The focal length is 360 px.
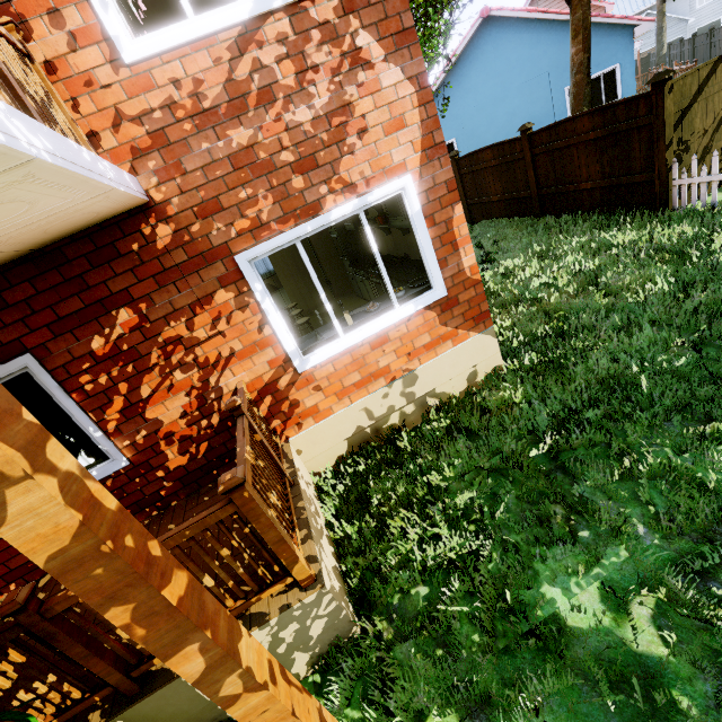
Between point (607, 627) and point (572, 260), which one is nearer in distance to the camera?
point (607, 627)

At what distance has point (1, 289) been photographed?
3057 millimetres

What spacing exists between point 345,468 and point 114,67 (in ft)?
14.2

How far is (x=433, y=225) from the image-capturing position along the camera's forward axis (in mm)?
4059

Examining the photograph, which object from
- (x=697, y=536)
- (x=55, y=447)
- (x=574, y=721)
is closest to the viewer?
(x=55, y=447)

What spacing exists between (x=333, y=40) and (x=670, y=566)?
4.96 meters

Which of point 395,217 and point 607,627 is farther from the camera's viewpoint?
point 395,217

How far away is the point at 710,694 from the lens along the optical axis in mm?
1967

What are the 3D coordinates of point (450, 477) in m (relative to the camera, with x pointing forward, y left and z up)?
(3.90, -0.97, -1.26)

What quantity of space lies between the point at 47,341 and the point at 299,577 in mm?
3038

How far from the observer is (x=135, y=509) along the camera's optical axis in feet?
13.2

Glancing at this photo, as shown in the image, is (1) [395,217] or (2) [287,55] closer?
(2) [287,55]

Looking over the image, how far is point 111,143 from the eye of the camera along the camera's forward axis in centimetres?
298

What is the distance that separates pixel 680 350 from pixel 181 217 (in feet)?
18.0

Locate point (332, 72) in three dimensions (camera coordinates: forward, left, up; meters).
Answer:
(3.30, 0.26, 2.64)

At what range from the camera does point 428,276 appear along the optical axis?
4.59m

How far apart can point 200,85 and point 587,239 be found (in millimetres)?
7695

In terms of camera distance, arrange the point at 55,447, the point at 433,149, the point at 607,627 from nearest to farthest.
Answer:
the point at 55,447 → the point at 607,627 → the point at 433,149

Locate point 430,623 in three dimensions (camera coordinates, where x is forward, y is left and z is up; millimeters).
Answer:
(2783, -535, -2022)

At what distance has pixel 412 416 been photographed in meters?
4.81

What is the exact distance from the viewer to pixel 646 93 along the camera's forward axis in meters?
6.56

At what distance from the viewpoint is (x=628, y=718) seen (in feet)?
6.58

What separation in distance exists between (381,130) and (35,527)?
12.9 feet
